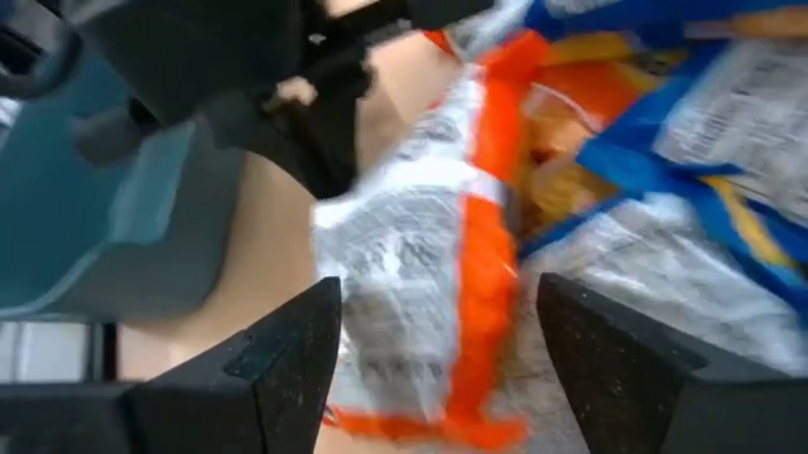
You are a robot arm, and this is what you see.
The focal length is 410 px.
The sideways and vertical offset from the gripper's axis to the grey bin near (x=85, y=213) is 24 cm left and 4 cm down.
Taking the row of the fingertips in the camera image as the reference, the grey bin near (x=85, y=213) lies above it.
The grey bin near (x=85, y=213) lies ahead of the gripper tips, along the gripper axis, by 18 cm.
